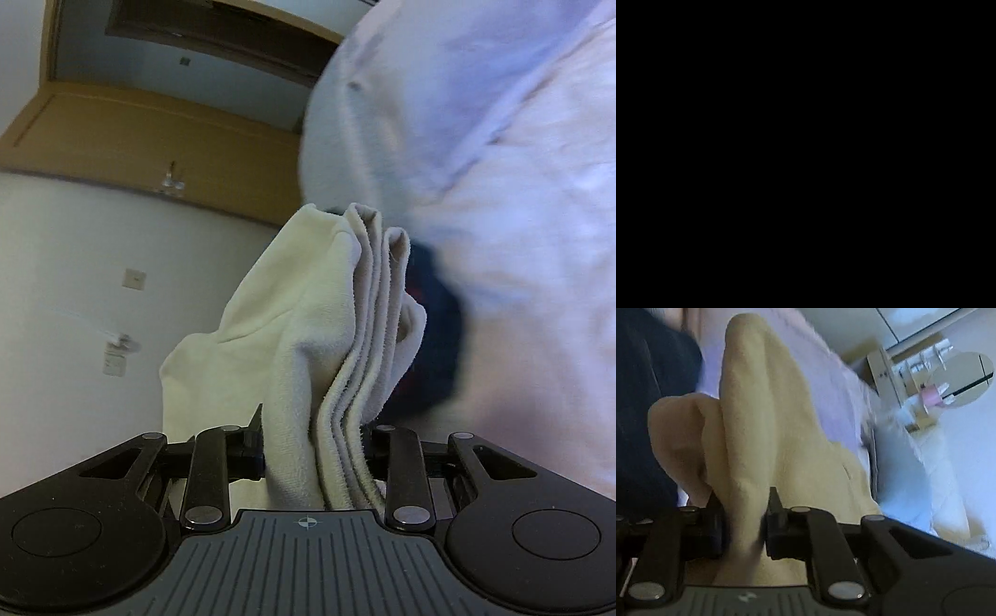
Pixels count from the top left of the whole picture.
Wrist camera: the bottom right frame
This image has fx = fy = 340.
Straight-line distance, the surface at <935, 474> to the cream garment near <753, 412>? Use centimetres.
180 centimeters
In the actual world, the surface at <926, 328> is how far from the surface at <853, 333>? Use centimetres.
61 centimeters
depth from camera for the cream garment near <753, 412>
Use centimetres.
13 centimeters
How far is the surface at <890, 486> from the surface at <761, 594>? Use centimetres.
121 centimeters
